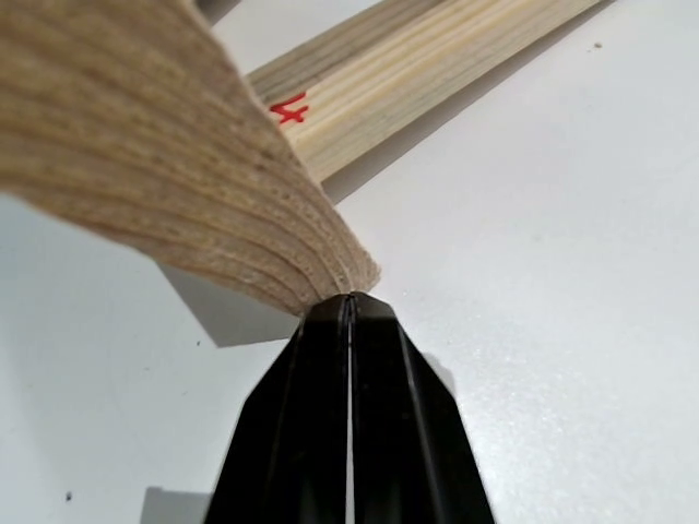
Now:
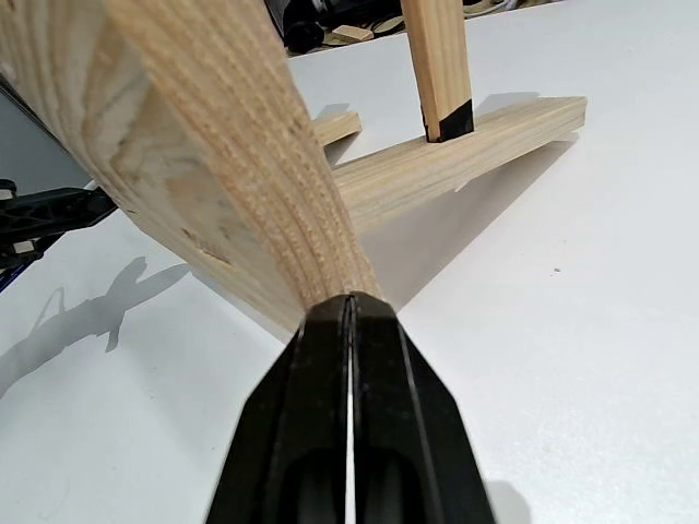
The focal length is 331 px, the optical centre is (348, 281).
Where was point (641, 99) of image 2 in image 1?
out of view
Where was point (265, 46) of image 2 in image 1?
moved
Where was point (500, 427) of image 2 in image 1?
[466, 209]
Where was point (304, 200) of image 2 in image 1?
moved
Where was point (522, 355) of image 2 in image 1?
[513, 133]
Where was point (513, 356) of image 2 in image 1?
[501, 134]
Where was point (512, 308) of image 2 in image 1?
[513, 81]
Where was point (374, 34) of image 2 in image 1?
out of view
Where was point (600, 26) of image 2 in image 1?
out of view
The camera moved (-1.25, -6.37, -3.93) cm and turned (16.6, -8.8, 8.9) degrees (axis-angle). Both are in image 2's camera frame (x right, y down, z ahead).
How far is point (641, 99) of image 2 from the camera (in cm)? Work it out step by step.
In image 1: out of view, so can't triangulate
Estimated depth ≈ 22.3 cm
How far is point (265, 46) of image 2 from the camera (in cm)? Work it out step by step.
In image 1: it moved, so can't triangulate
Estimated depth ≈ 7.6 cm
